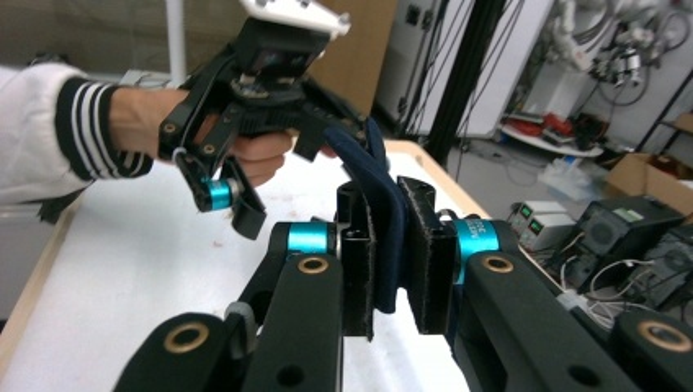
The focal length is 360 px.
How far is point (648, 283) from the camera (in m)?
1.404
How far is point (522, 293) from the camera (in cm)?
6.1
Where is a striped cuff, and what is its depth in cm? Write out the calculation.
Pixel: (100, 162)
Endpoints: (70, 79), (116, 176)
Span in the image = √((116 − 70)² + (176 − 79)²) = 107 px
True span ≈ 8.0 cm
Depth = focal length × true span ÷ span in the image = 360 × 8.0 ÷ 107 = 26.9 cm
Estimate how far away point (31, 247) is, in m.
1.155
